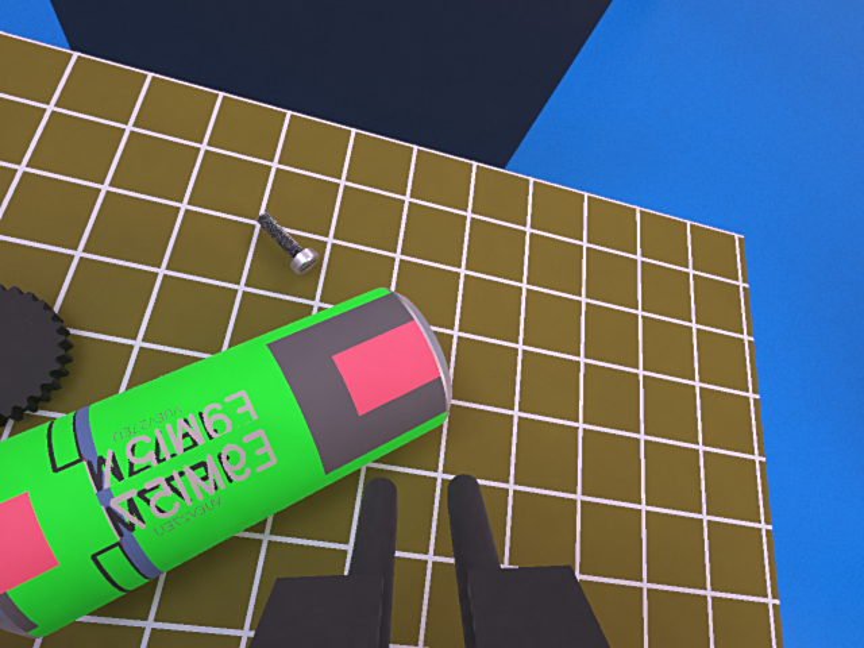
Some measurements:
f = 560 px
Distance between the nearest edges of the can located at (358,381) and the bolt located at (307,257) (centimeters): 2.9
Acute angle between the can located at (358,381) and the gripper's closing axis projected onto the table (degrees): 27
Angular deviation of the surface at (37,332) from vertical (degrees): 90
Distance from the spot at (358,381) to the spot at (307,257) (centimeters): 7.4
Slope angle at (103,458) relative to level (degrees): 11
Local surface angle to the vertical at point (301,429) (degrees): 68
